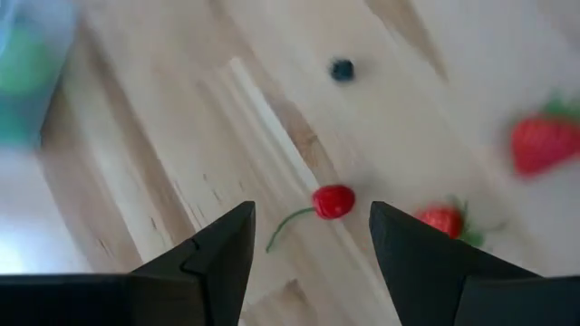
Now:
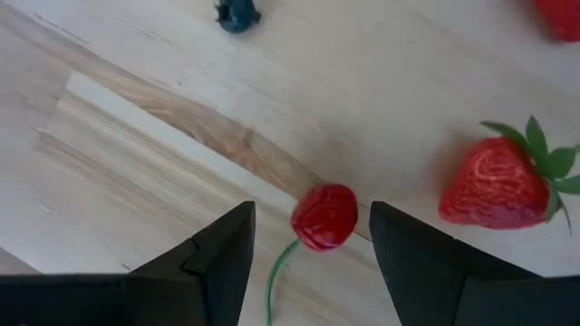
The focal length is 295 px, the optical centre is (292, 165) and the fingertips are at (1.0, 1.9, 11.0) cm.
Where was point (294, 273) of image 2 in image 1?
[298, 228]
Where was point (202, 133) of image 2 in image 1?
[288, 124]
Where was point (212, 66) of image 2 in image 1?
[314, 91]
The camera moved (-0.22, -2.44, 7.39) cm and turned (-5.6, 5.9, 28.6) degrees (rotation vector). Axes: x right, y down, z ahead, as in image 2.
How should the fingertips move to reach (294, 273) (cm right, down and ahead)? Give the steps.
Same point in image 1: (298, 228)
Lens distortion: small
Without the rotation = (298, 228) rotated by (5.6, -5.9, -28.6) degrees = (291, 196)
Shift in y = 196 - 273 = -77 px
Pixels from centre = 196 - 165 = 31 px
Depth = (focal length · move down - pixels from centre · move ahead) / shift = (295 · (-2.44) - 31 · 7.39) / (-77) = (-719.8 - 229.09) / (-77) = -948.89 / (-77) = 12.3 cm
Right of the camera = (x - centre x) · depth / focal length = (294 - 292) · 12.3 / 295 = 0.1 cm
Down from the camera = (y - centre y) · depth / focal length = (273 - 165) · 12.3 / 295 = 4.5 cm
From the fingertips = (right, down, depth) - fingertips = (0.1, 4.5, 12.3) - (1.0, 1.9, 11.0) = (-0.9, 2.6, 1.3) cm
Between the fingers? no
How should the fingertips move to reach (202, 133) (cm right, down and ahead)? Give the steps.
Same point in image 1: (288, 124)
Lens distortion: small
Without the rotation = (288, 124) rotated by (5.6, -5.9, -28.6) degrees = (231, 109)
Shift in x = 231 - 202 = 29 px
Pixels from centre = 231 - 292 = -61 px
Depth = (focal length · move right - pixels from centre · move ahead) / shift = (295 · (-0.22) - (-61) · 7.39) / 29 = (-64.9 - (-450.79)) / 29 = 385.89 / 29 = 13.3 cm
Right of the camera = (x - centre x) · depth / focal length = (202 - 292) · 13.3 / 295 = -4.1 cm
Down from the camera = (y - centre y) · depth / focal length = (133 - 165) · 13.3 / 295 = -1.4 cm
From the fingertips = (right, down, depth) - fingertips = (-4.1, -1.4, 13.3) - (1.0, 1.9, 11.0) = (-5.1, -3.3, 2.3) cm
Between the fingers? no
